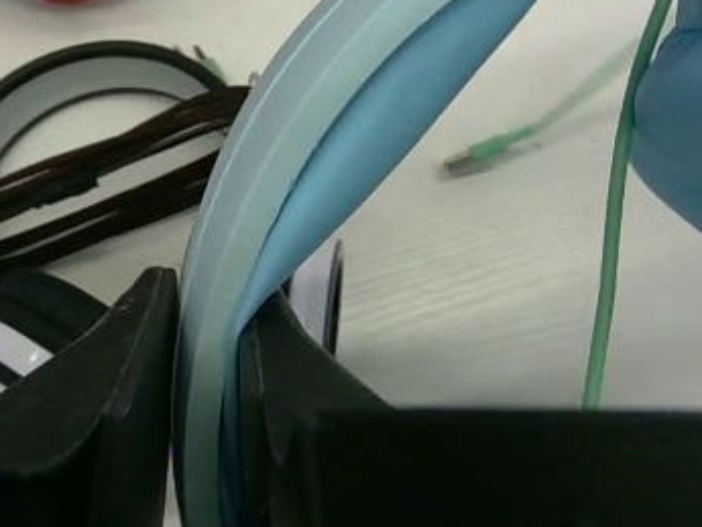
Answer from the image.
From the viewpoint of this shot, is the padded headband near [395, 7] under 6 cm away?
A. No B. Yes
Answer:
A
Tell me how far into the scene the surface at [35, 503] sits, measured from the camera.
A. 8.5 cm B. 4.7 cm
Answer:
B
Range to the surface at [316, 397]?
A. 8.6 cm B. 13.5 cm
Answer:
A
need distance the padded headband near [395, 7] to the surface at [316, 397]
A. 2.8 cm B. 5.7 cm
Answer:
B
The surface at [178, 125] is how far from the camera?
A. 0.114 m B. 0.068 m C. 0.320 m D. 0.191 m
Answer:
C
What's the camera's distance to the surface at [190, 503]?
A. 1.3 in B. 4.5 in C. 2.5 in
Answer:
B
